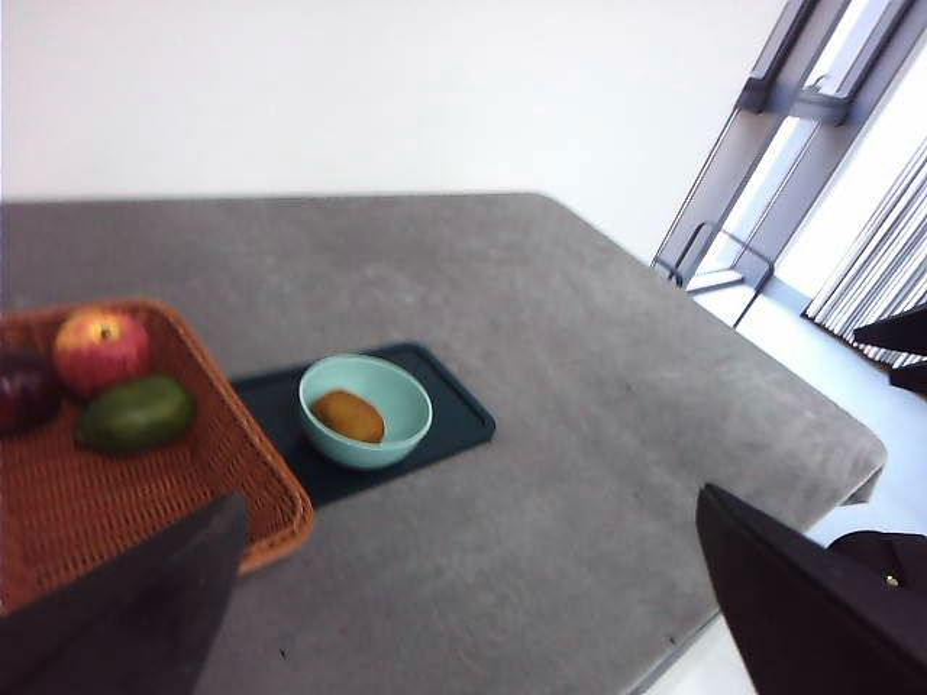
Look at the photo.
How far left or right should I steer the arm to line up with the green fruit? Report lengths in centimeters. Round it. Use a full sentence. To line the gripper up with the green fruit, it needs to move 25 cm to the left.
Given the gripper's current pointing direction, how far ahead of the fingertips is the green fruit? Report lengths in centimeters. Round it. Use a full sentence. The forward distance from the fingertips along the approach axis to the green fruit is 34 cm.
